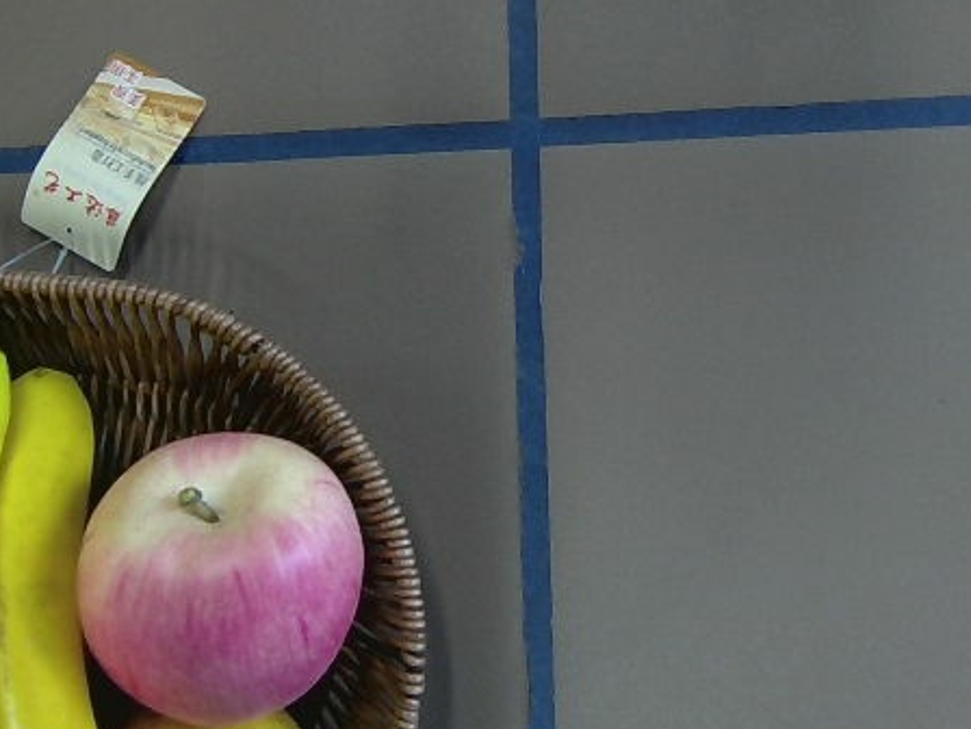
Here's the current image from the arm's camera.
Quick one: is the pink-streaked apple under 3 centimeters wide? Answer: No
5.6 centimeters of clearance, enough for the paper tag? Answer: Yes
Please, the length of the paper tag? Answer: 7.1 centimeters
